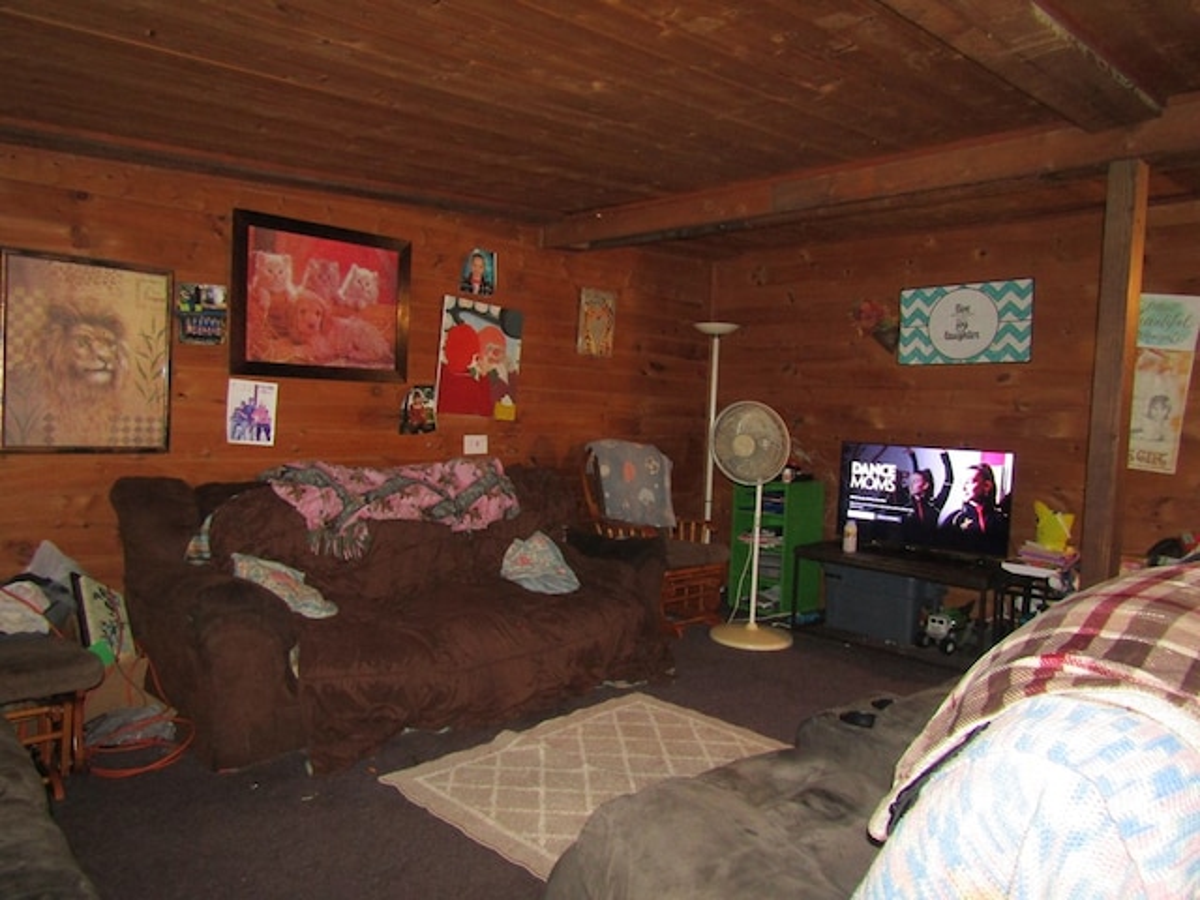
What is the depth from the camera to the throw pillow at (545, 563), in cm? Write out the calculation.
Edges: (500, 573), (575, 573)
Physical size parallel to the image plane ≈ 35.2 cm
Size in pixels = 575 - 500 = 75 px
Focal length ≈ 880 px
Distance = focal length * physical size / size in pixels = 880 * 35.2 / 75 = 413.0 cm
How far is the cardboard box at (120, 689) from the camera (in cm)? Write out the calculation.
Edges: (84, 717), (155, 697)
Physical size parallel to the image plane ≈ 28.6 cm
Size in pixels = sqrt((155 - 84)^2 + (717 - 697)^2) = 74 px
Distance = focal length * physical size / size in pixels = 880 * 28.6 / 74 = 340.1 cm
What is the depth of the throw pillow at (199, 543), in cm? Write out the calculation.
Edges: (206, 516), (205, 564)
Physical size parallel to the image plane ≈ 19.2 cm
Size in pixels = sqrt((206 - 205)^2 + (564 - 516)^2) = 48 px
Distance = focal length * physical size / size in pixels = 880 * 19.2 / 48 = 352.0 cm
